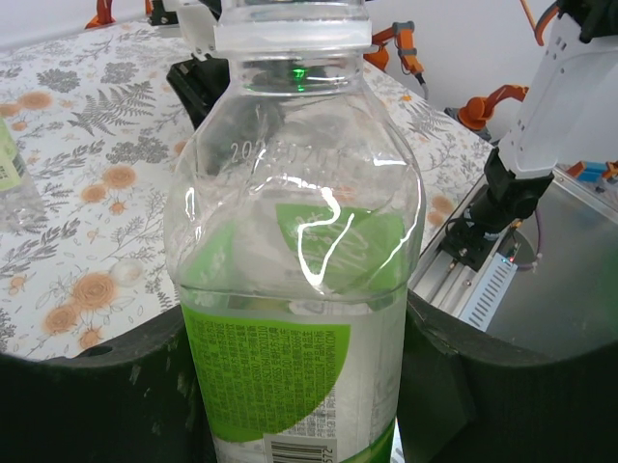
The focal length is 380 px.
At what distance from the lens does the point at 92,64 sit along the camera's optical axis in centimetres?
63.7

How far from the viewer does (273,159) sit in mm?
76

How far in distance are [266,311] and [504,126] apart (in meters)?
0.911

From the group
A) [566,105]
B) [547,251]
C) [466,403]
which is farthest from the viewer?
[547,251]

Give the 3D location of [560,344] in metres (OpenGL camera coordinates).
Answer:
(0.366, -0.162, -0.537)

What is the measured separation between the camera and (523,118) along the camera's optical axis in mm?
447

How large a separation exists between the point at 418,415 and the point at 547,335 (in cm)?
56.7

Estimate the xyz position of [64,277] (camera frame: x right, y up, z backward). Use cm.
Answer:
(-27.2, -5.1, -42.3)

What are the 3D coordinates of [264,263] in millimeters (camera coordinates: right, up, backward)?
(-8, -6, -72)

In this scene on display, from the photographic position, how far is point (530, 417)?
0.049m

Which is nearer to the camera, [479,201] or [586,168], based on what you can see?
[479,201]

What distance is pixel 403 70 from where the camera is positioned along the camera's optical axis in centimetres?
90.1

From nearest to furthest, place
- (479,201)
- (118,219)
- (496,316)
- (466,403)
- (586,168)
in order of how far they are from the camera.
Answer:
(466,403)
(118,219)
(496,316)
(479,201)
(586,168)

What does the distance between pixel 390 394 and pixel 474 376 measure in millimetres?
32

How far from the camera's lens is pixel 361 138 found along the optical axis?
79mm

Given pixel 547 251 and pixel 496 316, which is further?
pixel 547 251

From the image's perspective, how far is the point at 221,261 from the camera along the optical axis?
7.3cm

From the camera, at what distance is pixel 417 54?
86.0 centimetres

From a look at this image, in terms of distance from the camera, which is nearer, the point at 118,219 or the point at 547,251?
the point at 118,219

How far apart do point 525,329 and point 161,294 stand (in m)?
0.498

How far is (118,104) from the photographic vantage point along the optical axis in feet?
1.960

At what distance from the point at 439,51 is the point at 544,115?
0.485m

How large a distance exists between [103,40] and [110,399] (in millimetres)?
802
